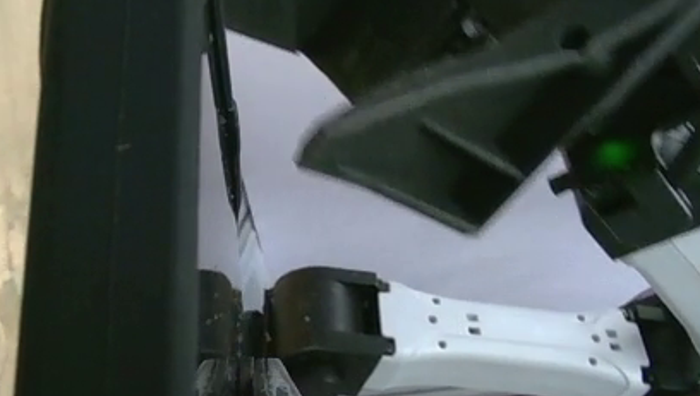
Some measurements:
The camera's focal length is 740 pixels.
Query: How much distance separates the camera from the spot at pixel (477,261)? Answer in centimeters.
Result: Approx. 81.1cm.
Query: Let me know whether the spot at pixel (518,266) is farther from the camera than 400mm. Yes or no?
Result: Yes.
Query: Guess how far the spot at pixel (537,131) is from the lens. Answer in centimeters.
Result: Approx. 23.1cm.
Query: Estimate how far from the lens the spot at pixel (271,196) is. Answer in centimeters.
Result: Approx. 80.3cm.
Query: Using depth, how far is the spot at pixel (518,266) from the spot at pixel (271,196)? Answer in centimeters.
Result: Approx. 27.3cm.
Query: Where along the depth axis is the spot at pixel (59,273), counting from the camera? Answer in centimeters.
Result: Approx. 5.8cm.
